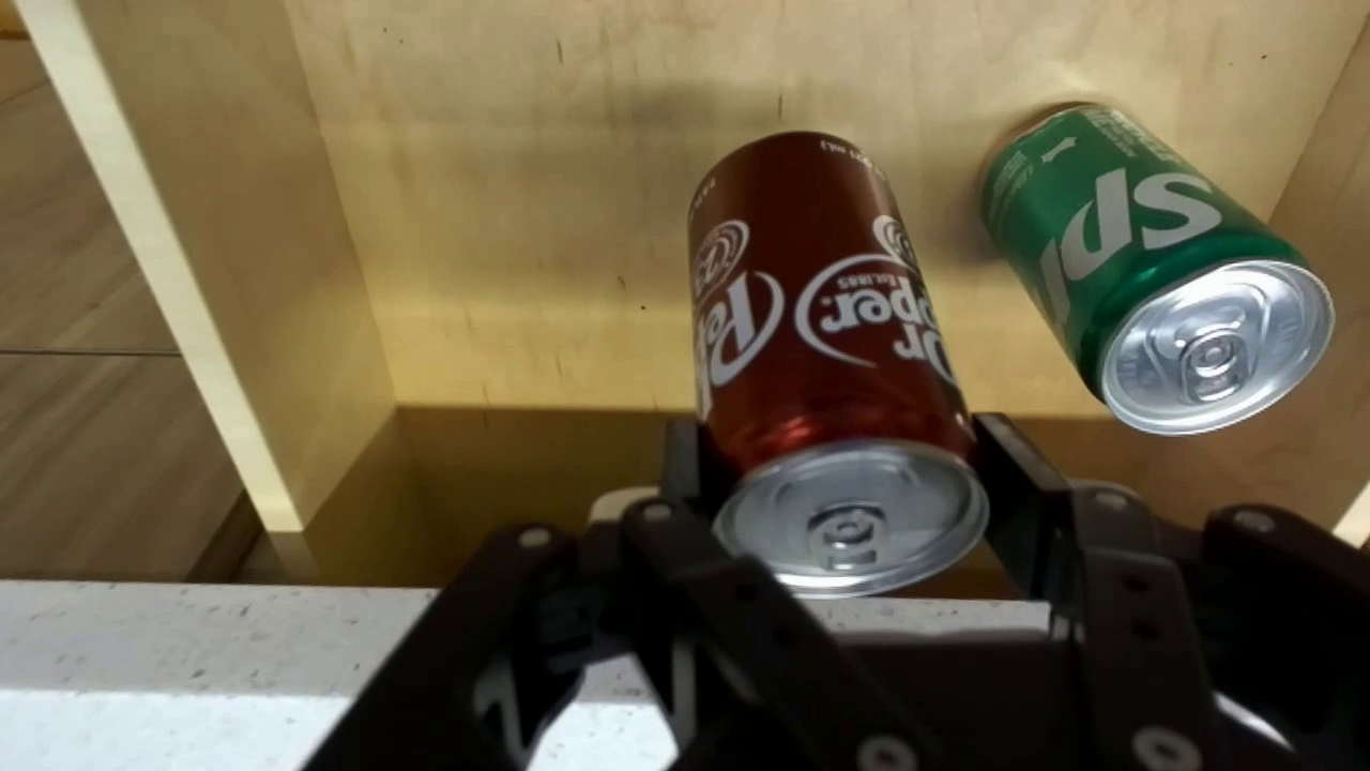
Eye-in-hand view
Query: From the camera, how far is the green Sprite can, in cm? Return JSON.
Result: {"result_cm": 18.8}
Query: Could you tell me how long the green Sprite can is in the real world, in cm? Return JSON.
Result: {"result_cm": 10.9}
